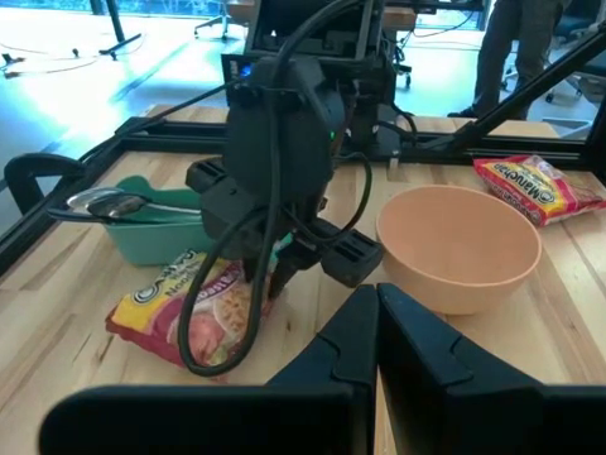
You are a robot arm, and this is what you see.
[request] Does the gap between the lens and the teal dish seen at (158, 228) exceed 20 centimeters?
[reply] Yes.
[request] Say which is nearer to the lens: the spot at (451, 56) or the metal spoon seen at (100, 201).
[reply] metal spoon seen at (100, 201)
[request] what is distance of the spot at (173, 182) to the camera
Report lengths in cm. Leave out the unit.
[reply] 58.6
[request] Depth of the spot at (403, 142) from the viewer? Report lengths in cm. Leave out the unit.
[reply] 61.8
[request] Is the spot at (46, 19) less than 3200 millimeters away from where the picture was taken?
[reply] No.
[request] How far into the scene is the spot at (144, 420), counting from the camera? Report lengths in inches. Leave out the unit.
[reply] 1.4
